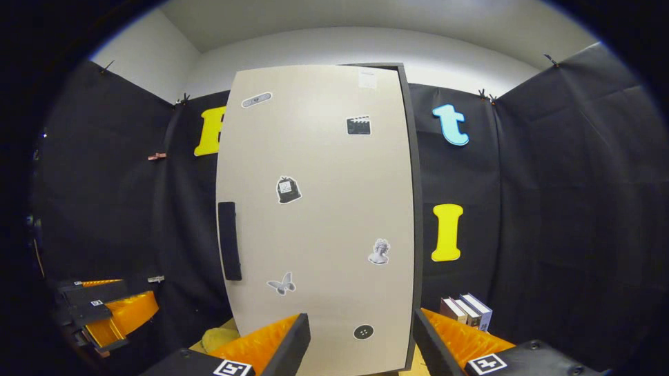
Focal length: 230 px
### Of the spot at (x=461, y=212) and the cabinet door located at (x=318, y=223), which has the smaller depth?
cabinet door located at (x=318, y=223)

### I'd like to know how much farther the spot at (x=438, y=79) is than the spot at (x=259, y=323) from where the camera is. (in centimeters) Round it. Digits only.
76

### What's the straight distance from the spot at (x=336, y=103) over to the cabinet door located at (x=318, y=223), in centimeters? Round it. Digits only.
24

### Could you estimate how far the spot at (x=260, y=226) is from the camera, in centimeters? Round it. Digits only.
32

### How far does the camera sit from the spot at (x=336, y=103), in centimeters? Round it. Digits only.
37

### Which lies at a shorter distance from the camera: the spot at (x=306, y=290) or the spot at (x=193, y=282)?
spot at (x=306, y=290)

